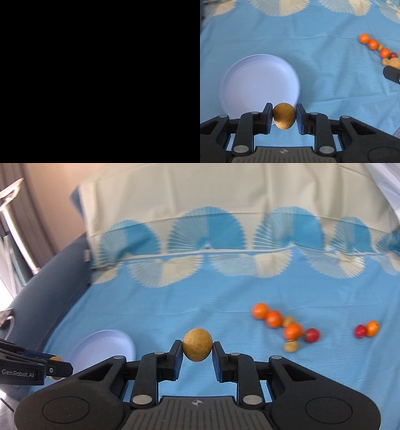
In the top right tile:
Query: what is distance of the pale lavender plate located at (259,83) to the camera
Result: About 14.1 inches
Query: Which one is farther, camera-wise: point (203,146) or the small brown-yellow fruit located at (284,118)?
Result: The small brown-yellow fruit located at (284,118)
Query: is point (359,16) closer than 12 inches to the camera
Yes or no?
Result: No
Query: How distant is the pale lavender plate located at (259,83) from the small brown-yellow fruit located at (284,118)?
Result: About 9.7 inches
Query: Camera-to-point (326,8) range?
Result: About 20.0 inches
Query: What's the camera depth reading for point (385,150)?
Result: About 2.2 inches
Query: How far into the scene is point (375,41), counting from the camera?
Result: About 16.9 inches
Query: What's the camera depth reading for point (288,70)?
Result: About 14.5 inches
